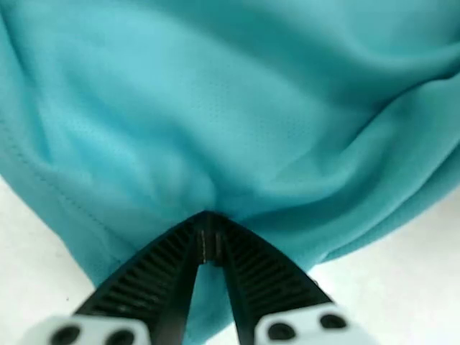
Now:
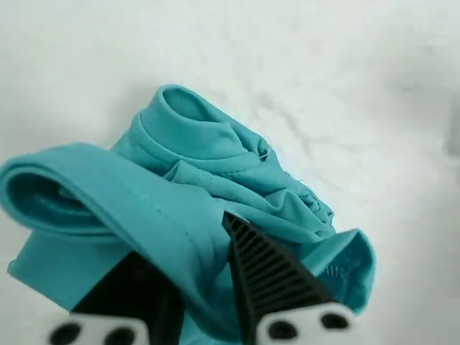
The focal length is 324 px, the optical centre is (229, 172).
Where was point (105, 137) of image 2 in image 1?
out of view
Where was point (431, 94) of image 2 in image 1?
out of view
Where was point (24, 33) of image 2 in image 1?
out of view
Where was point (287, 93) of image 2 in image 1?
out of view
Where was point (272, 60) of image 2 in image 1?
out of view
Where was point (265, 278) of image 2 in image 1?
on the gripper
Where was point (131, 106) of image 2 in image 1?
out of view
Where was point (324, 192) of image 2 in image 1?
out of view
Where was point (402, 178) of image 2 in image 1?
out of view
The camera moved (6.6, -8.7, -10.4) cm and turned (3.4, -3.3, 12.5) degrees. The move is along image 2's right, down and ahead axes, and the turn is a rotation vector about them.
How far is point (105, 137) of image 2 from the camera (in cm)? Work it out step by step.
Same point in image 1: out of view, so can't triangulate
Depth by eye: about 18.0 cm
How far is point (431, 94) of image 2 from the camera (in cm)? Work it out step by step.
Same point in image 1: out of view, so can't triangulate
Depth by eye: about 16.8 cm
